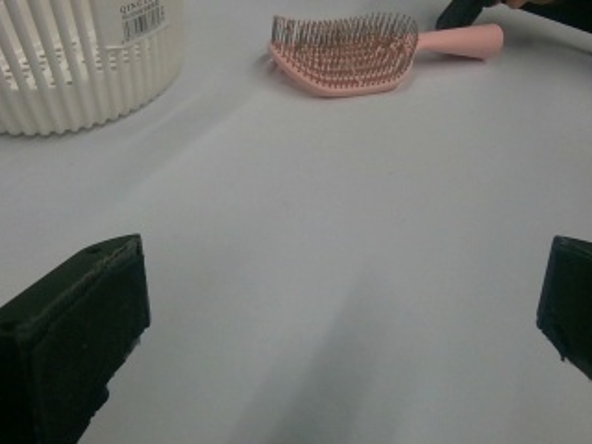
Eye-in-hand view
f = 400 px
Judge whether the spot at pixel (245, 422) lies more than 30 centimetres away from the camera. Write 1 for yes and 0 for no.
0
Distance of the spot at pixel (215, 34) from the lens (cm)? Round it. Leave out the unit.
33
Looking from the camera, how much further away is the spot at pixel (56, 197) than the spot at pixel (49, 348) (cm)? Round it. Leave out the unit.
14
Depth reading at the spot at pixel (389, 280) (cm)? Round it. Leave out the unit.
20
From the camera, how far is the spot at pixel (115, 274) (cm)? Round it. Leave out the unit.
8
